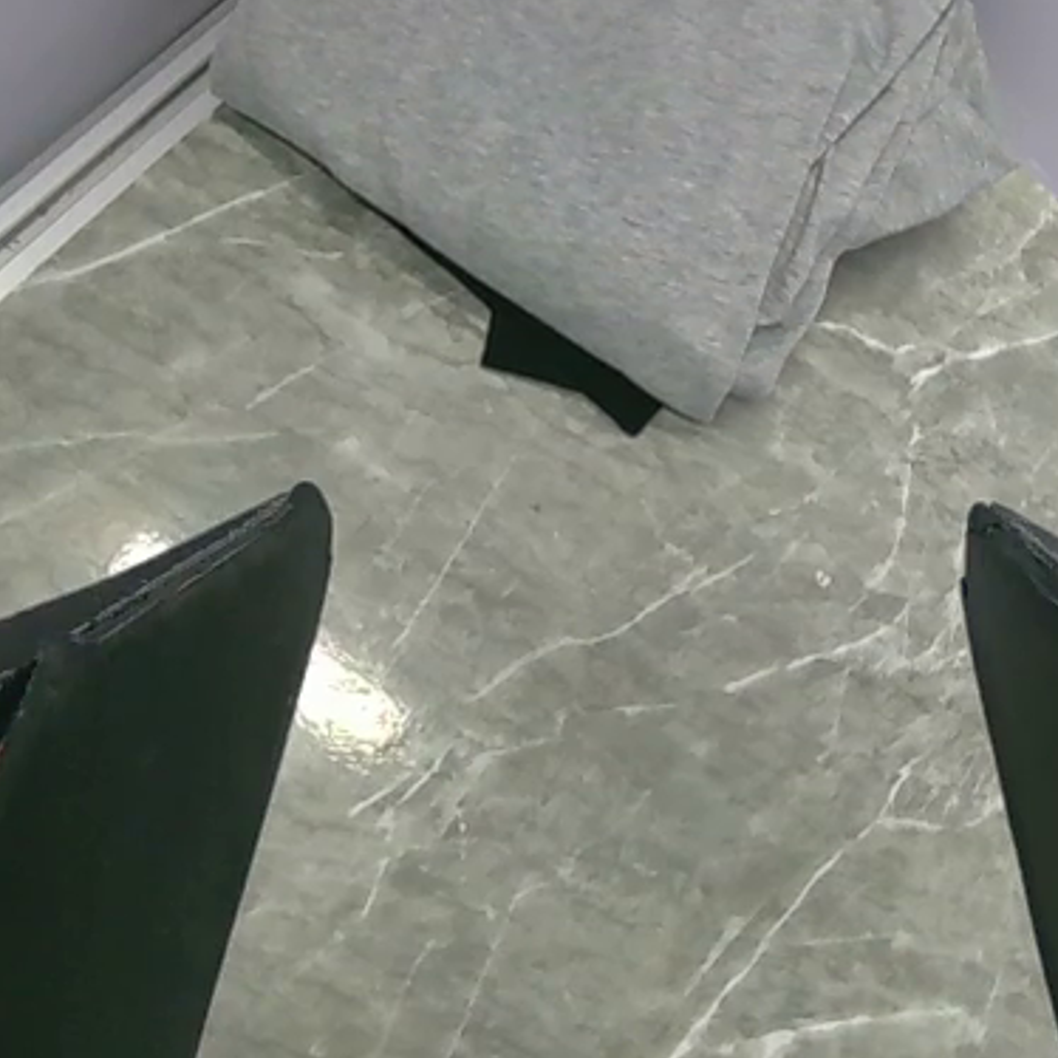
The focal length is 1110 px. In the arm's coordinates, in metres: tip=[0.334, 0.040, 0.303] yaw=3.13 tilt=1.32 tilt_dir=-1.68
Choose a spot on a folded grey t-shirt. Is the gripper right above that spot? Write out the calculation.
Folded grey t-shirt: at (609, 46)
Going straight down, the gripper lands at: (366, 744)
Offset right in the picture ≈ 0.051 m
Offset up in the picture ≈ 0.267 m
Picture right, in the arm's axes = (cos(yaw), sin(yaw)) = (cos(3.13), sin(3.13)) = (-1.000, 0.012)
Picture up, in the arm's axes = (-sin(yaw), cos(yaw)) = (-0.012, -1.000)
Move = offset right · picture right + offset up · picture up = 0.051 · (-1.000, 0.012) + 0.267 · (-0.012, -1.000) = (-0.054, -0.266) m
New position = tip + move = (0.334, 0.040) + (-0.054, -0.266) = (0.280, -0.226) m
Distance to move = √((-0.054)² + (-0.266)²) = 0.271 m
Lined up (within 0.02 m)? 0.271 ≥ 0.02, so no
